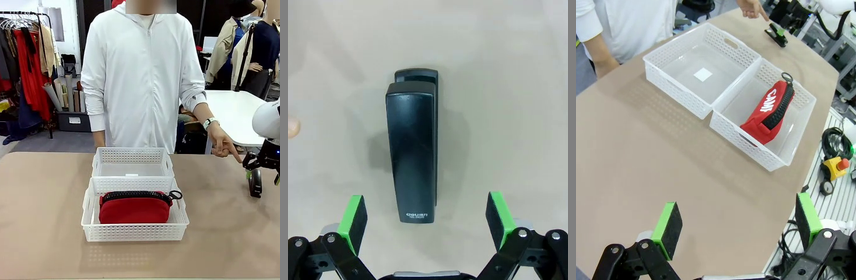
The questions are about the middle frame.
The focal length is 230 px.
How much does the small black stapler @ x=413, y=152 measure along its longest side in inches? about 5 inches
What's the small black stapler @ x=413, y=152's width in inches? about 1 inch
